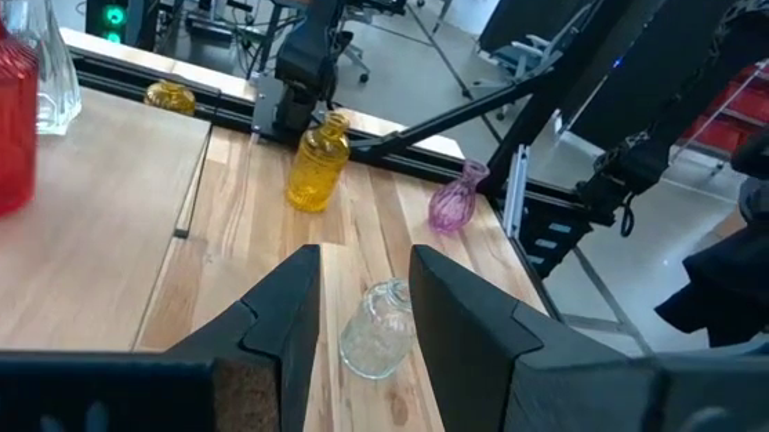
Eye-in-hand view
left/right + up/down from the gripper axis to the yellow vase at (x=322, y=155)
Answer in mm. 21 mm to the left and 96 mm down
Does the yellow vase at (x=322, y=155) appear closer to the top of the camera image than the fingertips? Yes
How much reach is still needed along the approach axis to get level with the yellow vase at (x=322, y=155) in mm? About 438 mm
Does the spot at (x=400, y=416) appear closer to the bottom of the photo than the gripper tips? Yes
